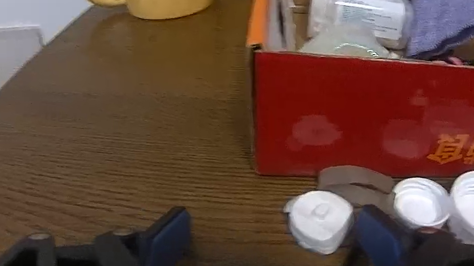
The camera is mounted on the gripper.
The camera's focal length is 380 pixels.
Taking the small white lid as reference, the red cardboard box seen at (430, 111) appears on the right side in the photo.
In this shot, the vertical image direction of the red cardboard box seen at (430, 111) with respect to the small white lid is up.
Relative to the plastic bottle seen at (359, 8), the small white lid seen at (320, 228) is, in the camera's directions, 4.7 centimetres left, 13.2 centimetres down and 12.7 centimetres back.
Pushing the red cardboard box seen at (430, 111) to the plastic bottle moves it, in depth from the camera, farther
